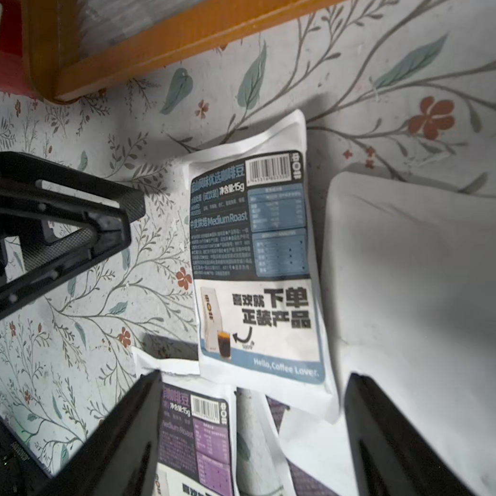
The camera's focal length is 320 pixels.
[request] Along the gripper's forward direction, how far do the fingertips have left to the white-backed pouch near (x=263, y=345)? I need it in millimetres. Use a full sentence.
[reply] Counting only the direction the gripper points, the white-backed pouch near (x=263, y=345) is ahead of the jaw tips by 51 millimetres.
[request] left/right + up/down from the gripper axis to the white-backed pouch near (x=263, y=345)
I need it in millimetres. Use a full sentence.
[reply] The sideways and vertical offset from the gripper's axis to the white-backed pouch near (x=263, y=345) is 2 millimetres right and 38 millimetres down.
